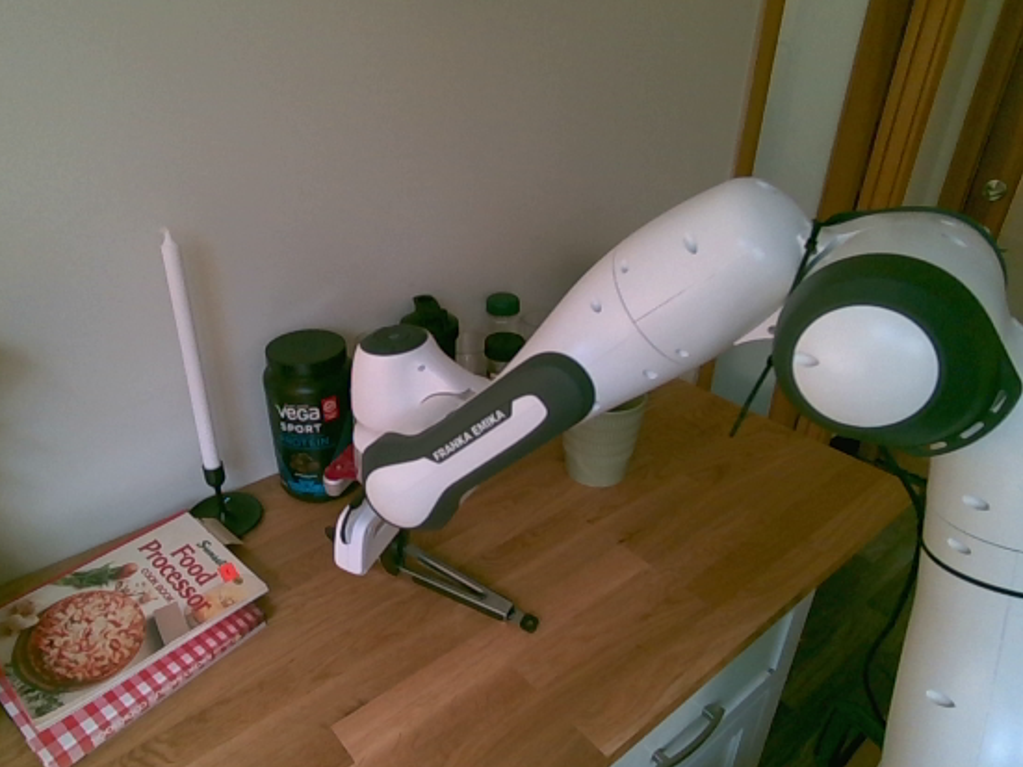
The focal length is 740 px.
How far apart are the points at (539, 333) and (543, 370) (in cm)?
3.9
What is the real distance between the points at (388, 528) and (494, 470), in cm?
26.9
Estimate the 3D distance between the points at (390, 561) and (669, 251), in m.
0.559
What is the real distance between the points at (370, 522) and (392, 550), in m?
0.121
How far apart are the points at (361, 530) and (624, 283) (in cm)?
39.9
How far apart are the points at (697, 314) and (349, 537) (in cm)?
44.2
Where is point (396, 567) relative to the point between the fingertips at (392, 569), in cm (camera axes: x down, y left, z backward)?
-0.8, -0.6, 2.5
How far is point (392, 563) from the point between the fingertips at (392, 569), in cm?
3.0
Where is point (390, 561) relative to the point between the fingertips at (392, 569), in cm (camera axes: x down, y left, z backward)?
-1.5, 0.1, 2.7
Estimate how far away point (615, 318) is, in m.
0.529
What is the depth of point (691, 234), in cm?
48.3
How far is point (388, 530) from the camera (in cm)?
83.8
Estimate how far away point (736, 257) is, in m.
0.465
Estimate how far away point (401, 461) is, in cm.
63.8
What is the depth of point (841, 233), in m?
0.468
